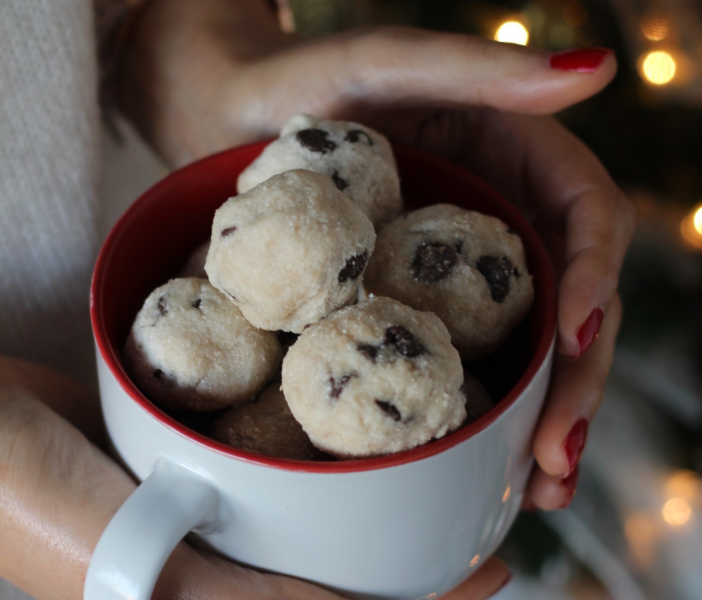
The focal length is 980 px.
Estimate how far from the lens the spot at (84,472) is.
A: 39 centimetres
B: 62 centimetres
C: 25 centimetres
D: 98 centimetres
C

How far does the chocolate chip cookie ball at pixel (374,380) lie from the point of view of this shot?
A: 21 centimetres
B: 33 centimetres
C: 14 centimetres
A

nearer the camera? the spot at (221,109) or the chocolate chip at pixel (433,262)
A: the chocolate chip at pixel (433,262)
B: the spot at (221,109)
A

Guess how far the spot at (265,419) is from the lens.
A: 24 centimetres
B: 13 centimetres
A

Quick one: depth of the spot at (340,357)?
A: 22 centimetres
B: 12 centimetres
A

